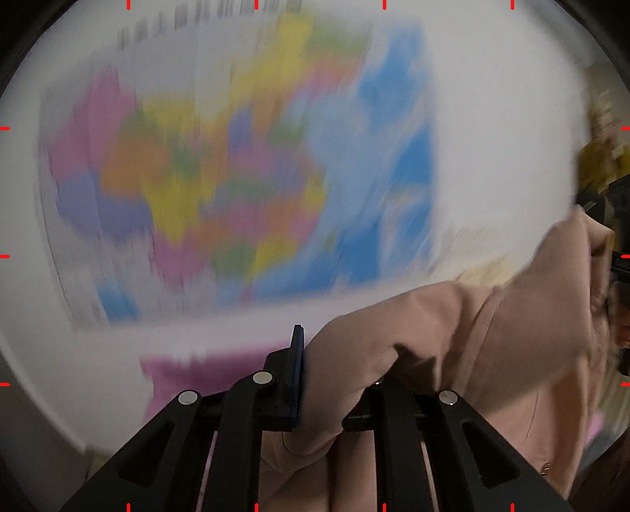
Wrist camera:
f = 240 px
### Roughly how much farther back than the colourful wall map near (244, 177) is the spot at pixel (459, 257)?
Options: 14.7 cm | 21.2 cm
14.7 cm

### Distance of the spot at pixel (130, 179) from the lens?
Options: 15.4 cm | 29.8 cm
29.8 cm

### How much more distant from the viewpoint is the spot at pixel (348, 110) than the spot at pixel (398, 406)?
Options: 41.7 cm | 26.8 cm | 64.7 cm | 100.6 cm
26.8 cm

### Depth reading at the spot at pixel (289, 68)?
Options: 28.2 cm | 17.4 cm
28.2 cm

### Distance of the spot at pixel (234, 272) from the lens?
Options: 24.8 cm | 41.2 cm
41.2 cm

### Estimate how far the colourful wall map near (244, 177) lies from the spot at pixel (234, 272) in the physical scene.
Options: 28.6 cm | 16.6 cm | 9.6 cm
16.6 cm

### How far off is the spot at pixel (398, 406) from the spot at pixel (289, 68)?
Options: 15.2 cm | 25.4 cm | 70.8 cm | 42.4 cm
42.4 cm

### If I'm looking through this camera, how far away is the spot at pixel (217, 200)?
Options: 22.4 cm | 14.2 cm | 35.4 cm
35.4 cm

